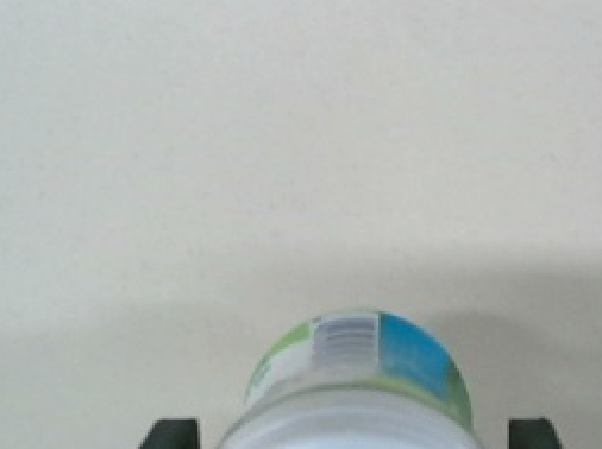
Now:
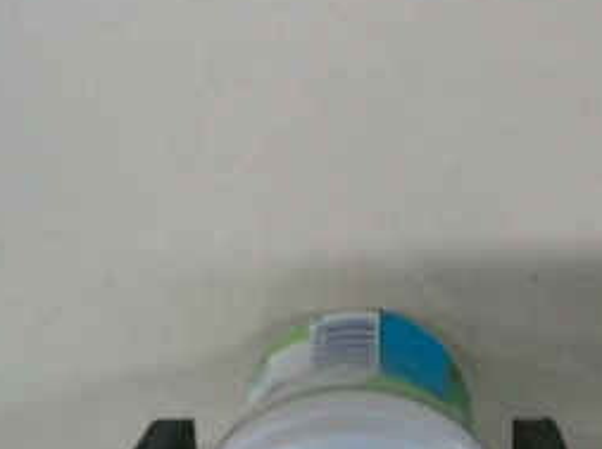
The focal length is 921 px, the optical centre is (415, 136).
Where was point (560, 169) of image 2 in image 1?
[433, 175]
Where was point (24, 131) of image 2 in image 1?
[21, 116]
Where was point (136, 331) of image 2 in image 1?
[97, 276]
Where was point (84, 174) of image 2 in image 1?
[65, 152]
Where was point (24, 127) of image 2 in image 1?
[22, 112]
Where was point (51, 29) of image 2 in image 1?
[47, 39]
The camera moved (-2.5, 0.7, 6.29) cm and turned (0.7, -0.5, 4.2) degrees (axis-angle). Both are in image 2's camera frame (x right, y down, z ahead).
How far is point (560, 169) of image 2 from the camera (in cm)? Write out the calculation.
Same point in image 1: (433, 175)
Lens distortion: small
Corrected for the turn = (433, 175) rotated by (-0.7, 0.5, -4.2) degrees = (444, 185)
Disparity in x = 444 - 560 = -116 px
Pixels from centre = 444 - 415 = 29 px
Depth = (focal length × move right - pixels from centre × move ahead) / disparity = (921 × (-2.5) - 29 × 6.29) / (-116) = (-2302.5 - 182.41) / (-116) = -2484.91 / (-116) = 21.4 cm
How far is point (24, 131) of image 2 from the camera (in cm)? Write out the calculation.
Same point in image 1: (21, 116)
Lens distortion: small
Corrected for the turn = (21, 116) rotated by (-0.7, 0.5, -4.2) degrees = (30, 156)
Disparity in y = 156 - 131 = 25 px
Pixels from centre = 156 - 136 = 20 px
Depth = (focal length × move down - pixels from centre × move ahead) / disparity = (921 × 0.7 - 20 × 6.29) / 25 = (644.7 - 125.8) / 25 = 518.9 / 25 = 20.8 cm
